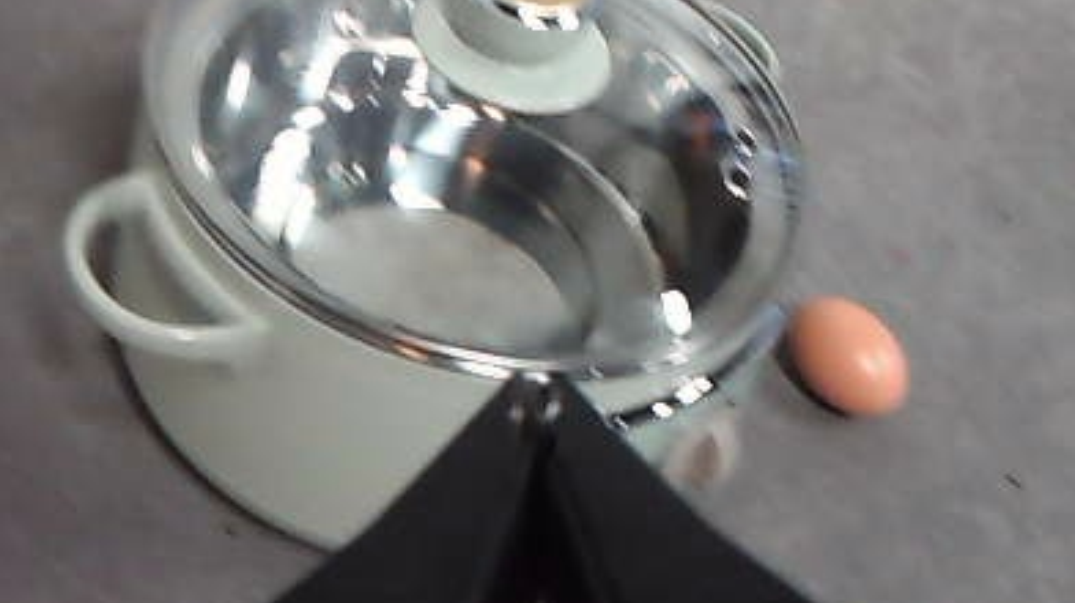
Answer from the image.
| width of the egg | 5.9 cm |
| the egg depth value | 54.7 cm |
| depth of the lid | 56.1 cm |
